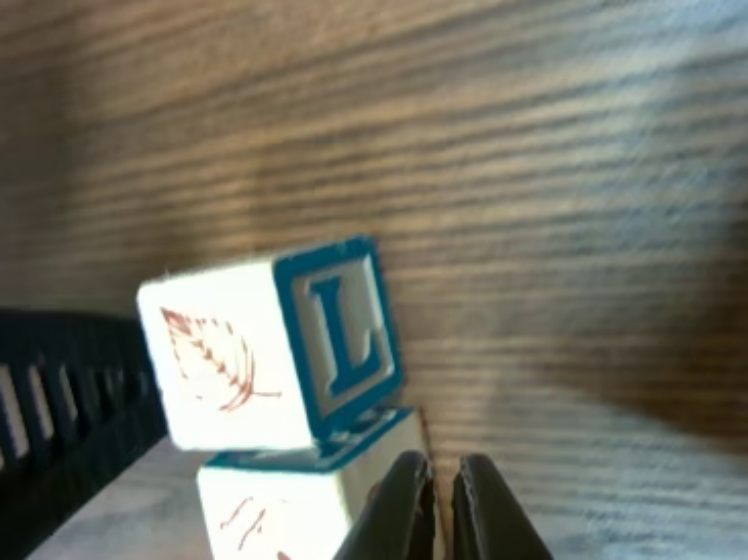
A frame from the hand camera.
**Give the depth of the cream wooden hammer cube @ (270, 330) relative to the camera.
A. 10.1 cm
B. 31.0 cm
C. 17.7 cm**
A

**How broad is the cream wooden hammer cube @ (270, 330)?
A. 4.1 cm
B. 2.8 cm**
A

